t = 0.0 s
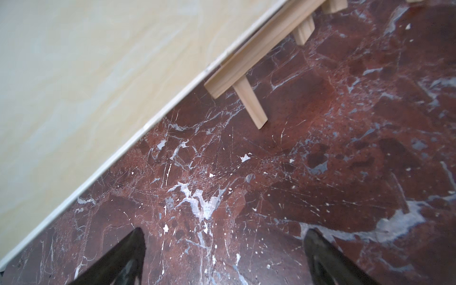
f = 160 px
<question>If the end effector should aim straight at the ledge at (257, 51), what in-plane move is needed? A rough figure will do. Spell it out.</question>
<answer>Right by two centimetres, then up by nine centimetres.</answer>
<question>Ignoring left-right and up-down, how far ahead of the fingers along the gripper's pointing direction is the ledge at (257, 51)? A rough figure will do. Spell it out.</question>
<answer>Seven centimetres.</answer>
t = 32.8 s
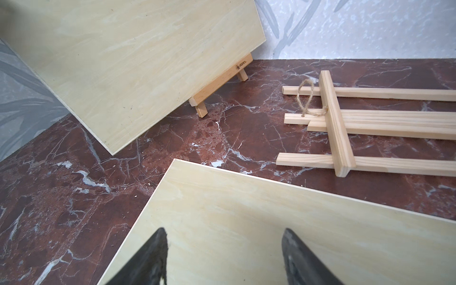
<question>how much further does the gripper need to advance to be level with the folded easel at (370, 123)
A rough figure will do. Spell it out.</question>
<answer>Seventeen centimetres.</answer>
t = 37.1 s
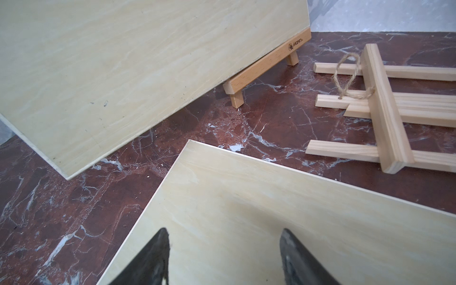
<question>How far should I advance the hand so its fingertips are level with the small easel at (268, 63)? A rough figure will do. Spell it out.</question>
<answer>Twenty-three centimetres.</answer>
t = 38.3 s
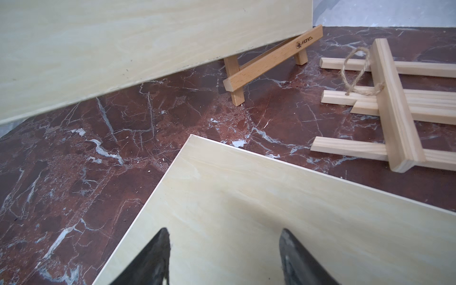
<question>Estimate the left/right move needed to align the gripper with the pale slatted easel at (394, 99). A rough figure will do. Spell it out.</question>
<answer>Right by twenty centimetres.</answer>
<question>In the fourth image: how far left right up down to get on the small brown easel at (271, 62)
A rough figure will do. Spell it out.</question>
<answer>Right by seven centimetres, then up by eight centimetres.</answer>
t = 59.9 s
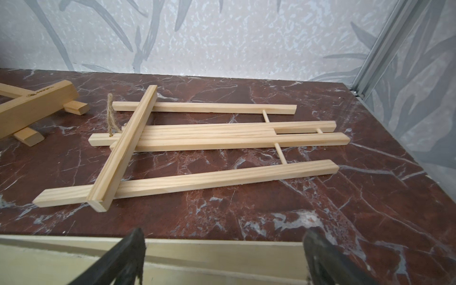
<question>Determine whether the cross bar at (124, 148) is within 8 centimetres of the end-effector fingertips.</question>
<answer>No.</answer>
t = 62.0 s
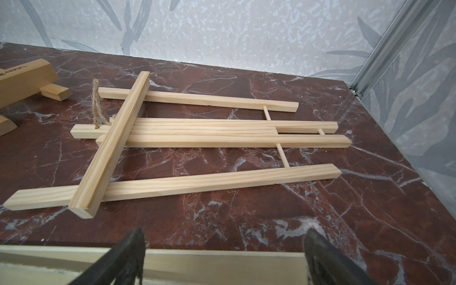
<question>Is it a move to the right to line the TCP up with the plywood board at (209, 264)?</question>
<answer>No.</answer>
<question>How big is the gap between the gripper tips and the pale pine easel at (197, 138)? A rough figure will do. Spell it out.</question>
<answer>Fourteen centimetres.</answer>
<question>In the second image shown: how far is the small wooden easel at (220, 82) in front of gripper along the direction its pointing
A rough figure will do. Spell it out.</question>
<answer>Thirty centimetres.</answer>
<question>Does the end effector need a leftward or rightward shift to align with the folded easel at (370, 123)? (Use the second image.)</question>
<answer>Right.</answer>
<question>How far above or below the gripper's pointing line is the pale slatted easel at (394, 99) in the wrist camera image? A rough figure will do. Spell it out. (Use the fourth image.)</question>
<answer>Up by five centimetres.</answer>
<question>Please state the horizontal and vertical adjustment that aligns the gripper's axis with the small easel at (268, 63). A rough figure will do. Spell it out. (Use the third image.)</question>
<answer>Right by seven centimetres, then up by eight centimetres.</answer>
